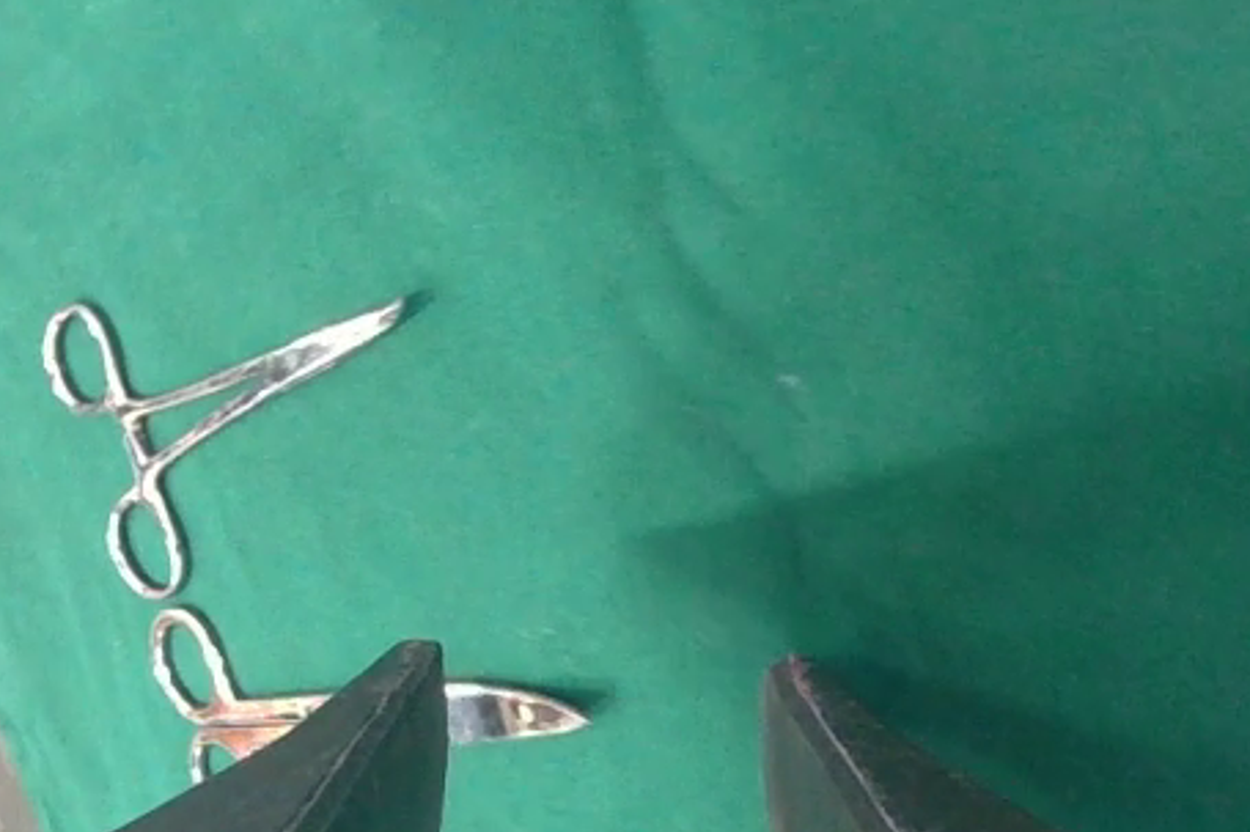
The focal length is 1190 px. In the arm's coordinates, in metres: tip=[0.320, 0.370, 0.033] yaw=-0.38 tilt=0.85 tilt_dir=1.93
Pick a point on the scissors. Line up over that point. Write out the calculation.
Scissors: at (300, 358)
Spot straight below the gripper: (682, 637)
Error right in the image: about -0.078 m
Error up in the image: about 0.033 m
Image right, in the arm's axes = (cos(yaw), sin(yaw)) = (cos(-0.38), sin(-0.38)) = (0.929, -0.371)
Image up, in the arm's axes = (-sin(yaw), cos(yaw)) = (0.371, 0.929)
Move = error right * image right + error up * image up = -0.078 * (0.929, -0.371) + 0.033 * (0.371, 0.929) = (-0.060, 0.060) m
Goal = tip + move = (0.320, 0.370) + (-0.060, 0.060) = (0.260, 0.430) m
Length of the move = sqrt((-0.060)^2 + 0.060^2) = 0.085 m
Lined up already (within 0.02 m)? 0.085 >= 0.02, so no
